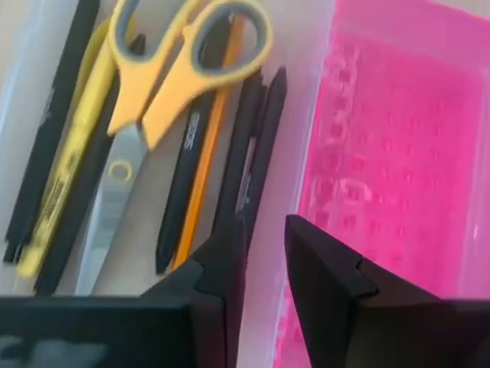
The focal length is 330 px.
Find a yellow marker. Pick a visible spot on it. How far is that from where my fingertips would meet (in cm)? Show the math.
Where the fingertips would meet: at (265, 239), depth ≈ 10.9 cm
Yellow marker: at (98, 81), depth ≈ 16.0 cm
Forward = object depth - fingertip depth = 16.0 - 10.9 = 5.1 cm
Right of the fingertips ≈ -7.6 cm
Down from the fingertips ≈ -6.8 cm
Straight-line distance = √(forward² + right² + down²) = √(5.1² + (-7.6)² + (-6.8)²) = 11.4 cm
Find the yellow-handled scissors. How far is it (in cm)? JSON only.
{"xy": [142, 122], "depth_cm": 16.0}
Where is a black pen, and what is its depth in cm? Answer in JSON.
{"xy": [57, 106], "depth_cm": 15.7}
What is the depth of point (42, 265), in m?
0.152
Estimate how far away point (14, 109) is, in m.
0.164
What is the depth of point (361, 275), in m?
0.068
